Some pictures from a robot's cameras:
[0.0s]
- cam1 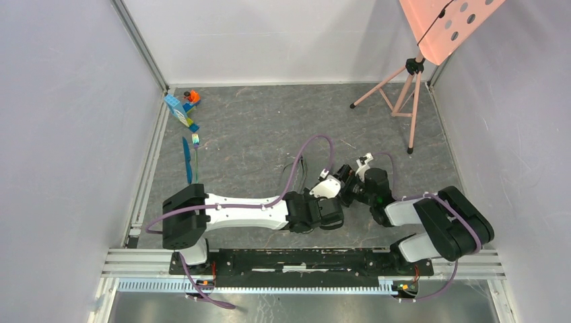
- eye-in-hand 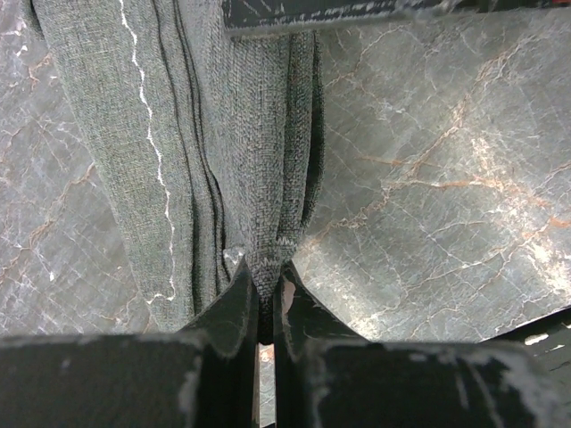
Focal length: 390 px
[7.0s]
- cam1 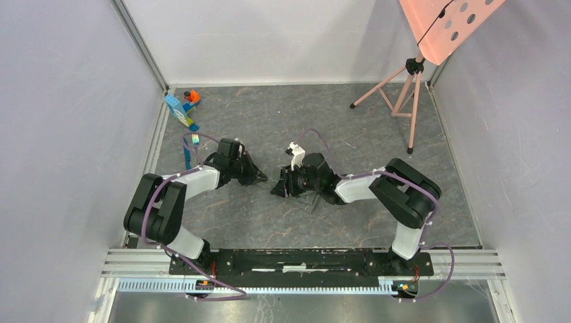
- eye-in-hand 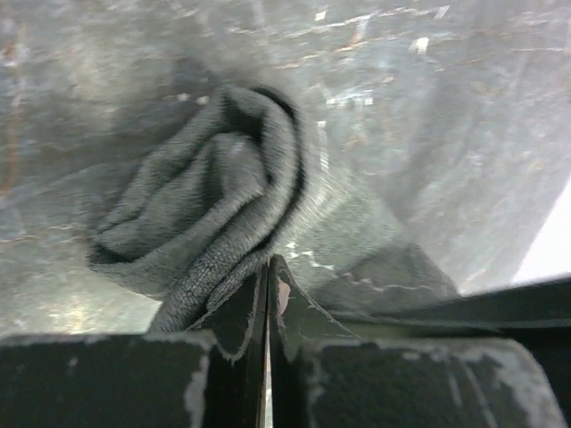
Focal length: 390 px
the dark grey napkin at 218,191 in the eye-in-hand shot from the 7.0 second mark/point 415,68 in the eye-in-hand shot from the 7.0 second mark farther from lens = point 415,68 in the eye-in-hand shot from the 7.0 second mark
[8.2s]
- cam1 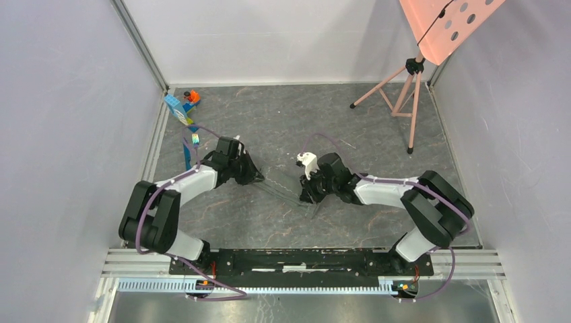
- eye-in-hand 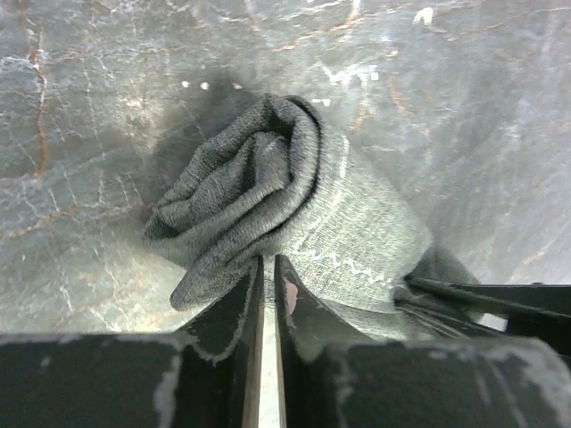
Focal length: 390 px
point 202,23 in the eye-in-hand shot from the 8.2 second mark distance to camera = 12.9 centimeters
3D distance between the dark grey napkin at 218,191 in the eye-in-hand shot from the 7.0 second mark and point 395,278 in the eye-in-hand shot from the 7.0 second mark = 11.7 centimeters
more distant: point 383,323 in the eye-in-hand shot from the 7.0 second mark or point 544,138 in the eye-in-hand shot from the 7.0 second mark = point 544,138 in the eye-in-hand shot from the 7.0 second mark
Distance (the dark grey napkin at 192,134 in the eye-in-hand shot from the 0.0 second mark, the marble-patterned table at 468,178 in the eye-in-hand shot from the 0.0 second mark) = 14.6 centimeters
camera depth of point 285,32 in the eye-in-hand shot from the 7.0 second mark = 13.4 centimeters
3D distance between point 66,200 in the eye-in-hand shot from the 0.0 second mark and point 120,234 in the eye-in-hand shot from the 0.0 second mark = 4.4 centimeters
